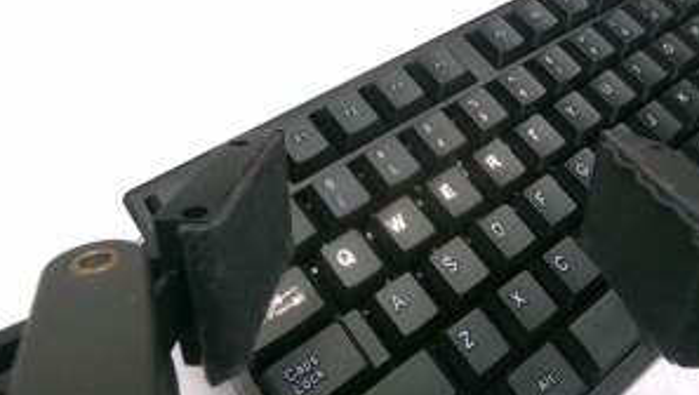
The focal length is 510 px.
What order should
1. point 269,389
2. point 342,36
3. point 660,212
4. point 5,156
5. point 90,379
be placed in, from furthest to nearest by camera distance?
1. point 342,36
2. point 5,156
3. point 269,389
4. point 660,212
5. point 90,379

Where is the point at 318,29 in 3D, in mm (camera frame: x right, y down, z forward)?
(-12, -68, 211)

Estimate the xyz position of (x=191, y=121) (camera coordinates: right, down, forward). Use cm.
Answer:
(-5.4, -2.7, 18.7)

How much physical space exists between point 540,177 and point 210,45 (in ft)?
0.435

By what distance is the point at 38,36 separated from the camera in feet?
0.666

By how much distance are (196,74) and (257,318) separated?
128 mm

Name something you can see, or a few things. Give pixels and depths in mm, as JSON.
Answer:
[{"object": "keyboard", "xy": [566, 62], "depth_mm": 179}]

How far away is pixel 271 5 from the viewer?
21.6cm

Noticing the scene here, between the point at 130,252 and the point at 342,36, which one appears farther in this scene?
the point at 342,36

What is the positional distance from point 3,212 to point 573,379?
0.574 ft

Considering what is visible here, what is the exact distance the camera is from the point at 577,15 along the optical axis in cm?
19.1

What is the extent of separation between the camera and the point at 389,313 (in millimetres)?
134

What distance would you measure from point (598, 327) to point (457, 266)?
1.70 inches

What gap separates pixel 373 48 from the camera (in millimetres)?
207

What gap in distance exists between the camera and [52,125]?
7.24 inches

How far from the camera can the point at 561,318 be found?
14.0 cm

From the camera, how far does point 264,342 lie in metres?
0.131

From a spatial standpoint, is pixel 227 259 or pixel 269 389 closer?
pixel 227 259
